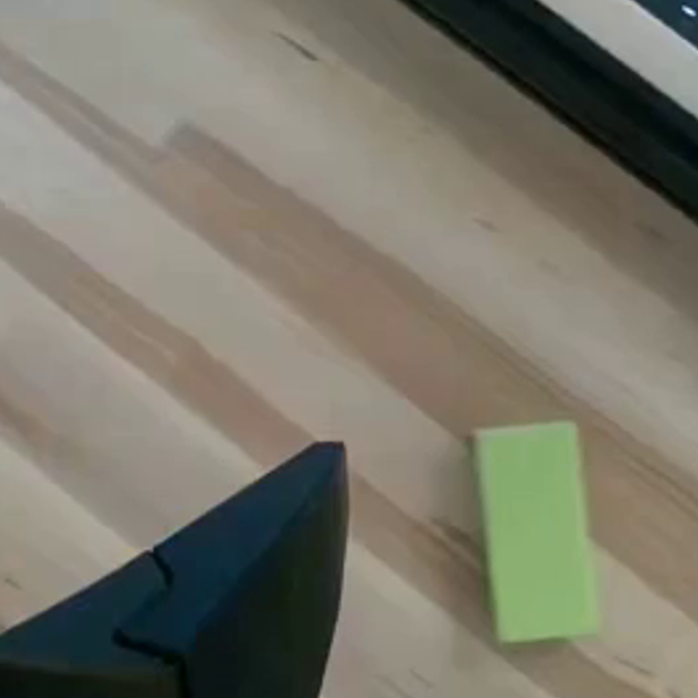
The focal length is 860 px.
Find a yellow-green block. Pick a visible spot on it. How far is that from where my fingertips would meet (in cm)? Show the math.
Where the fingertips would meet: pixel (549, 474), depth ≈ 10.9 cm
Yellow-green block: pixel (530, 535), depth ≈ 25.2 cm
Ahead = object depth - fingertip depth = 25.2 - 10.9 = 14.3 cm
Right of the fingertips ≈ 0.8 cm
Down from the fingertips ≈ 4.2 cm
Straight-line distance = √(ahead² + right² + down²) = √(14.3² + 0.8² + 4.2²) = 14.9 cm
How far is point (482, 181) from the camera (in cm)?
27.0
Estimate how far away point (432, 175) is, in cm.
27.0
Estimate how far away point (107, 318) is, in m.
0.269
